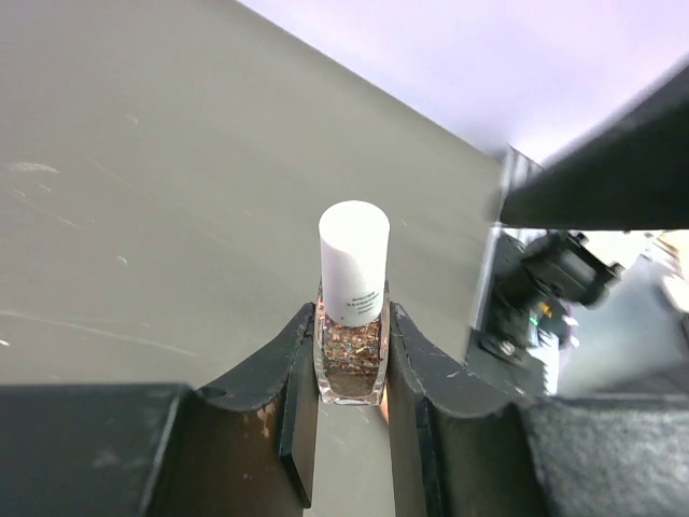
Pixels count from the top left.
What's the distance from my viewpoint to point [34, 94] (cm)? 45.8 centimetres
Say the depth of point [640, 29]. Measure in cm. 56.2 centimetres
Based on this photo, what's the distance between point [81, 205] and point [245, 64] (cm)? 32.3 centimetres
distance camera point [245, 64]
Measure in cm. 61.0 centimetres
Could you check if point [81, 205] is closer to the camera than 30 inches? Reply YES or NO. YES
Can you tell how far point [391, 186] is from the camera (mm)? 596 millimetres
